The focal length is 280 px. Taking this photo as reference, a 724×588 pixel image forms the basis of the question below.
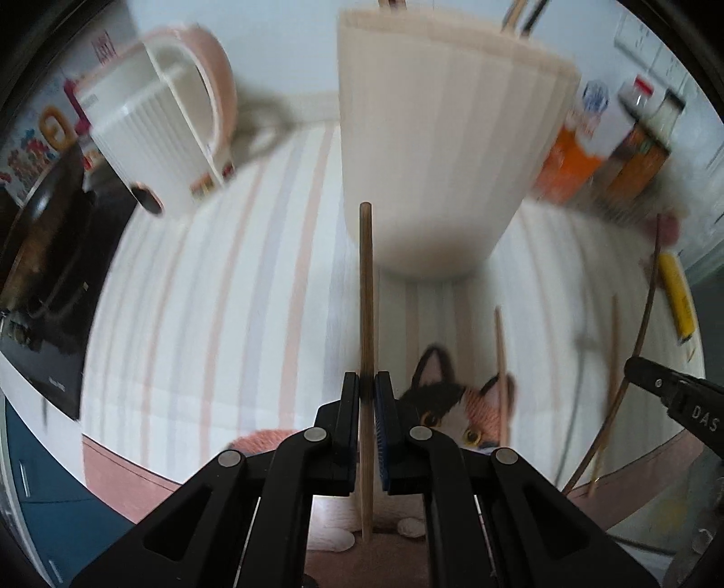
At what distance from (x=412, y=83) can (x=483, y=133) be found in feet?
0.133

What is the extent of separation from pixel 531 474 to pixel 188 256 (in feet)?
1.104

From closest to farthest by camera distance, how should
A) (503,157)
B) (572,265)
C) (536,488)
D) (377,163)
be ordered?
(536,488), (503,157), (377,163), (572,265)

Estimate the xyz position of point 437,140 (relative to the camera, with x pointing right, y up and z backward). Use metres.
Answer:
(0.036, 0.081, -0.114)

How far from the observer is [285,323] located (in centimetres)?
23.6

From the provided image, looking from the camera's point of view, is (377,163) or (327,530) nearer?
(377,163)

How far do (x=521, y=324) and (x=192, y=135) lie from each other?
392 mm

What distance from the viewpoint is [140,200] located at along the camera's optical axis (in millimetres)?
248

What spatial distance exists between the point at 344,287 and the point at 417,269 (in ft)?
0.218

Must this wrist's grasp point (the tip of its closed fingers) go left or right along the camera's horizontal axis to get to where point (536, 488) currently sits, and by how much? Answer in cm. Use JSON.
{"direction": "right", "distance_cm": 4.3}

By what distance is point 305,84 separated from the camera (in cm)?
28.7

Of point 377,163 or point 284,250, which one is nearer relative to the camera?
point 377,163

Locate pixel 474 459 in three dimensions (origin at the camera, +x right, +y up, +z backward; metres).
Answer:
(0.032, -0.044, -0.067)

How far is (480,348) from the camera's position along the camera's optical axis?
225 millimetres

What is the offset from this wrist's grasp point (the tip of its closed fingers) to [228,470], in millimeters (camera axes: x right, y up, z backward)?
(-34, -7, 74)

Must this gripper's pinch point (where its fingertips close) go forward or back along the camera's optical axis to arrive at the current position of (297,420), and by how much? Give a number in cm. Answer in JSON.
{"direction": "forward", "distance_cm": 7.5}

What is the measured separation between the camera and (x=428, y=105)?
0.320 ft

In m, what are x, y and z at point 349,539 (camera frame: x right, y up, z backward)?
(-0.011, -0.187, -0.166)

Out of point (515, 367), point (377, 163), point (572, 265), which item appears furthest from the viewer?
point (572, 265)

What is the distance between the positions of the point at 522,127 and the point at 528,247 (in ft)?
0.643

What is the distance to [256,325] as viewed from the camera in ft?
0.773

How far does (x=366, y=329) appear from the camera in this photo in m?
0.132

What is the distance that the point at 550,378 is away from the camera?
212 millimetres

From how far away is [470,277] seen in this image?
250mm

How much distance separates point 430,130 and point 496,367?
0.193 m

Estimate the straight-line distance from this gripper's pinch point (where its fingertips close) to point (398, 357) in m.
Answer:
0.098

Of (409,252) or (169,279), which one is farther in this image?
(169,279)
